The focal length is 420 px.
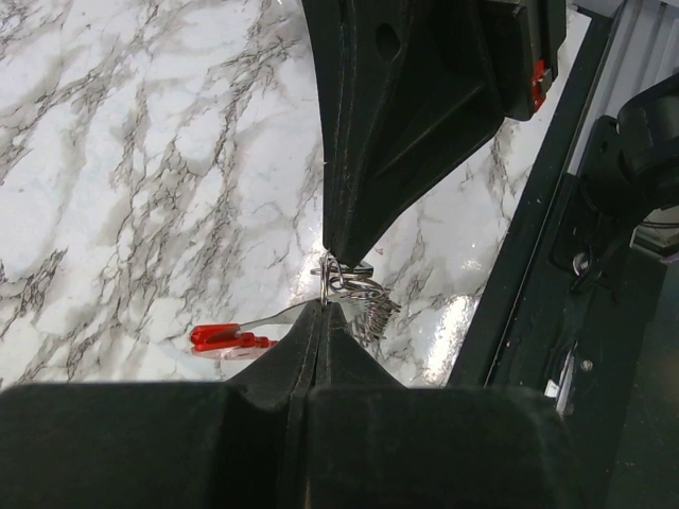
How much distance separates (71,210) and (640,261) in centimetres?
57.6

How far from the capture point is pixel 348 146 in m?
0.135

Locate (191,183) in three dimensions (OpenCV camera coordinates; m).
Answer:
(-0.153, -0.077, 0.421)

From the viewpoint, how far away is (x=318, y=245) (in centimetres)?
41.1

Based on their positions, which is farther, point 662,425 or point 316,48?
point 662,425

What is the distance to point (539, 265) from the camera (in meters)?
0.420

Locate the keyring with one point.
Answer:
(337, 278)

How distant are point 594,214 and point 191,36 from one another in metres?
0.489

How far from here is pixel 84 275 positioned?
387 millimetres

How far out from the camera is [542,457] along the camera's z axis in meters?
0.030

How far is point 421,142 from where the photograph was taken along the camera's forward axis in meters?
0.148

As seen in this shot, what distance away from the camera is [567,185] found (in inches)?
17.71

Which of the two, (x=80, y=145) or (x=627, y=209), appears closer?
(x=627, y=209)

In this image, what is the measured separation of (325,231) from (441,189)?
12.18 inches

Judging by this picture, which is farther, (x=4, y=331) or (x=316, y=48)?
(x=4, y=331)

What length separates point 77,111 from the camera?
43.8 centimetres

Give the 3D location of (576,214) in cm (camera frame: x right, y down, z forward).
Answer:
(24.6, -4.7, 43.3)

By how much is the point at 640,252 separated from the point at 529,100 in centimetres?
38.1
